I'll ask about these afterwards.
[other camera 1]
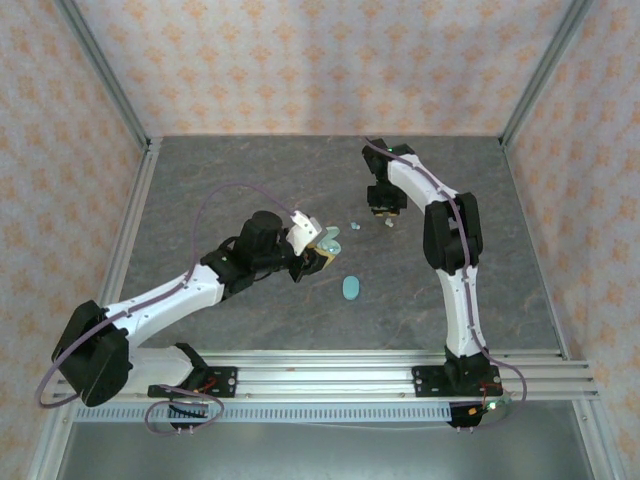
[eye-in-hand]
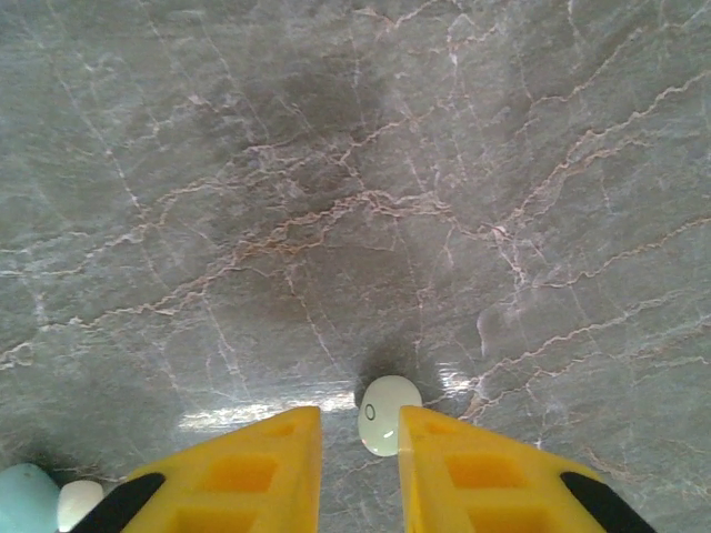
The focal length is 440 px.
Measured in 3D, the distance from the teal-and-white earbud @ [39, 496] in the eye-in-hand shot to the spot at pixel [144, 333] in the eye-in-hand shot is 50 millimeters.
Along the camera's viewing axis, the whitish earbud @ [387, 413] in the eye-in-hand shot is 109 millimeters out.
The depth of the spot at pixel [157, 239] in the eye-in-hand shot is 102 millimeters.
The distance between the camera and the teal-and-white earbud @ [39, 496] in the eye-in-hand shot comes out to 110 millimeters.
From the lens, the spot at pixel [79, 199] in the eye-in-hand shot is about 97 millimeters away.
